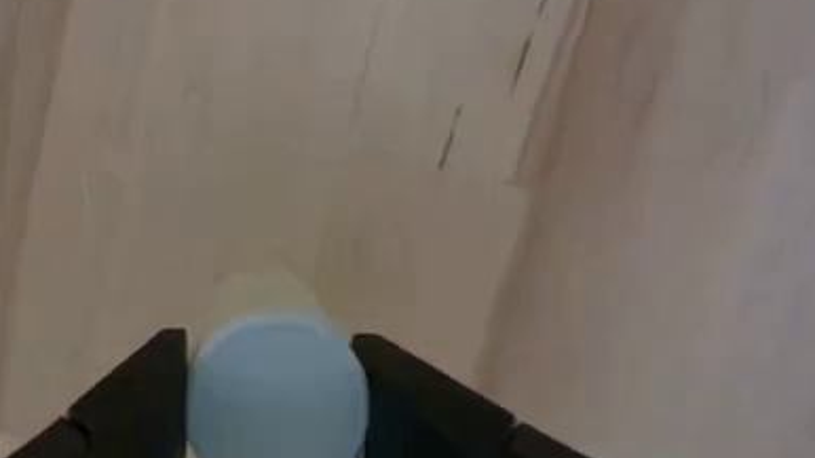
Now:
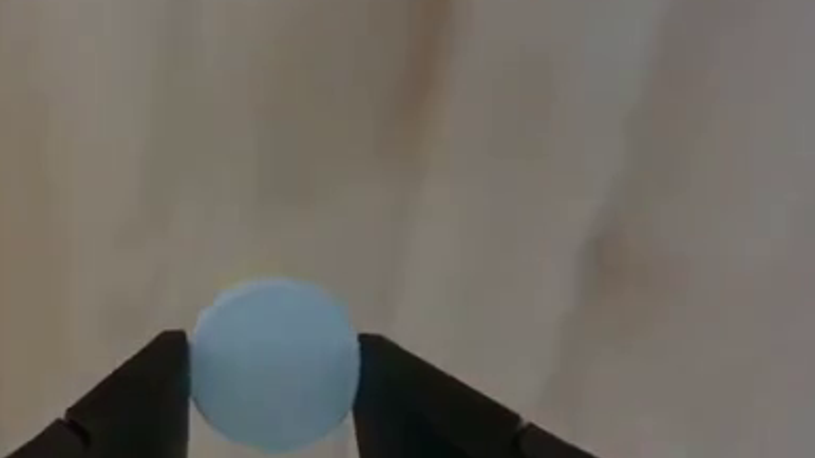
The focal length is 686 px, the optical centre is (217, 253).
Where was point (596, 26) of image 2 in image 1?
out of view
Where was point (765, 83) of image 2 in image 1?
out of view
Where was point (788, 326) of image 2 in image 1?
out of view
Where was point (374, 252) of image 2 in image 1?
out of view
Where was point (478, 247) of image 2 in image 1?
out of view
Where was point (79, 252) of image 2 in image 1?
out of view
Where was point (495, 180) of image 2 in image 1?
out of view
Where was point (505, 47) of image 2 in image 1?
out of view
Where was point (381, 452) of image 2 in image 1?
on the gripper
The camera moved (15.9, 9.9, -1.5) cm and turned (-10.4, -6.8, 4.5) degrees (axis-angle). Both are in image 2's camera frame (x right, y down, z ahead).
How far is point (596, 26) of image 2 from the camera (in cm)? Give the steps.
Match in image 1: out of view, so can't triangulate
Depth by eye ≈ 15.9 cm
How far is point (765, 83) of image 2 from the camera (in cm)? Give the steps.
Match in image 1: out of view, so can't triangulate
Depth by eye ≈ 15.7 cm
